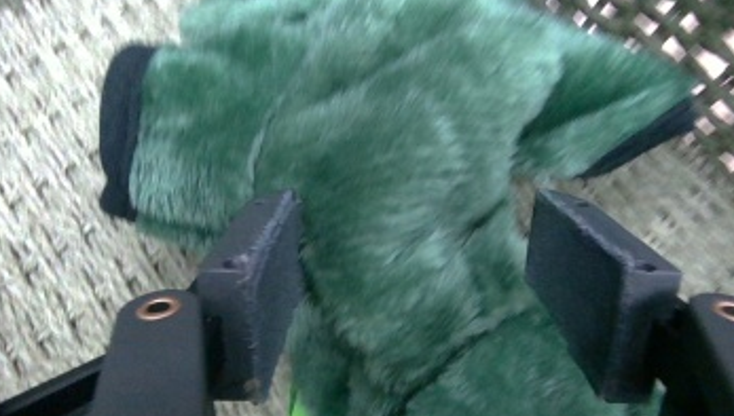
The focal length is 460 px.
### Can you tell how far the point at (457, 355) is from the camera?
10.5 centimetres

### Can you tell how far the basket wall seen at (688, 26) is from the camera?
13.3 centimetres

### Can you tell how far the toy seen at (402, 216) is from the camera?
9.9 centimetres

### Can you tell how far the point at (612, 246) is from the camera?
7.2 centimetres

